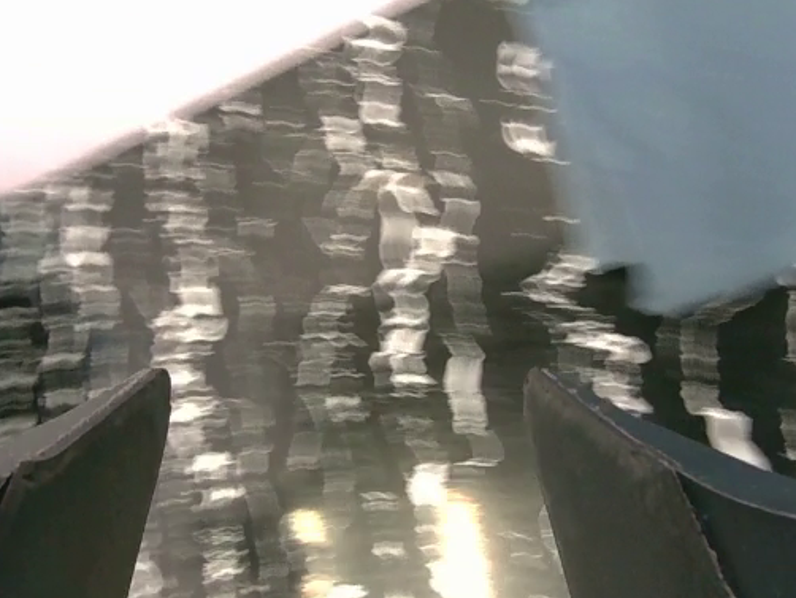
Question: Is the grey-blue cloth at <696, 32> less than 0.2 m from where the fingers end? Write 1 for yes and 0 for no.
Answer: 0

